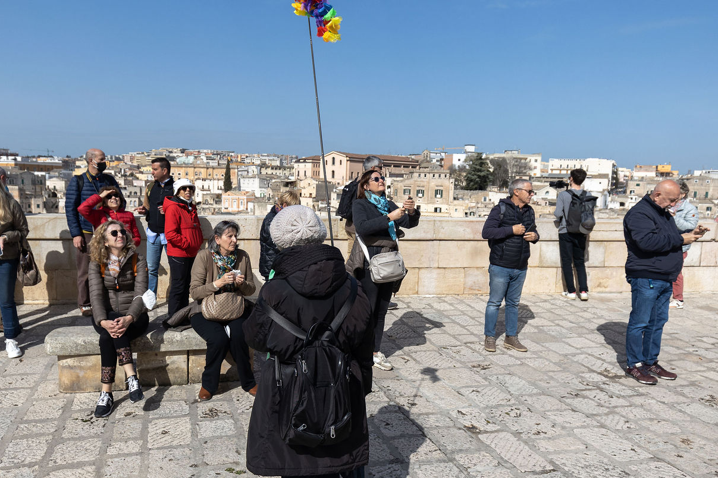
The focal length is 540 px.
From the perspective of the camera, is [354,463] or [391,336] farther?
[391,336]

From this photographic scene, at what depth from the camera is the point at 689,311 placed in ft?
26.1

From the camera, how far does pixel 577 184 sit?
8.16 metres

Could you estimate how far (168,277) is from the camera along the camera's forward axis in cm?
693

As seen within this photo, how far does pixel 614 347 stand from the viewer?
240 inches

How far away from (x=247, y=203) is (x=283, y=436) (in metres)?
57.8

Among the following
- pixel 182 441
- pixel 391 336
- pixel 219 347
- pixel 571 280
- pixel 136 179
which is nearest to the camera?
pixel 182 441

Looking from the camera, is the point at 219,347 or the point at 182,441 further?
the point at 219,347

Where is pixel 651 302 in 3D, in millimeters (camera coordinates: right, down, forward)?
(2543, 564, 5013)

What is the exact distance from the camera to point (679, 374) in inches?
210

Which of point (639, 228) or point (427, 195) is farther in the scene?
point (427, 195)

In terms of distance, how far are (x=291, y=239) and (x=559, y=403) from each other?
319cm

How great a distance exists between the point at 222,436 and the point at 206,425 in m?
0.21

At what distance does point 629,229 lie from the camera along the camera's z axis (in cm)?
487

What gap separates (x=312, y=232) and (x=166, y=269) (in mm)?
5163

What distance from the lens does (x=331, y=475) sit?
245cm

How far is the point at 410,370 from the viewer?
199 inches

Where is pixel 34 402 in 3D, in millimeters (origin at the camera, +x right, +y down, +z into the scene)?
(-2514, 1265, 3924)

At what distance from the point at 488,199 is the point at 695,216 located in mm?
50631

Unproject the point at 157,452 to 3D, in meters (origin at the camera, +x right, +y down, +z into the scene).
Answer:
(-1.30, 1.37, 3.32)

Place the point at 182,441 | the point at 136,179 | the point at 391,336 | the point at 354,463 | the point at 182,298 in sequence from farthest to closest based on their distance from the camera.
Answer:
1. the point at 136,179
2. the point at 391,336
3. the point at 182,298
4. the point at 182,441
5. the point at 354,463

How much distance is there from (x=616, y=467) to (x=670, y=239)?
2128 mm

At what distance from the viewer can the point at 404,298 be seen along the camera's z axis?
26.0 ft
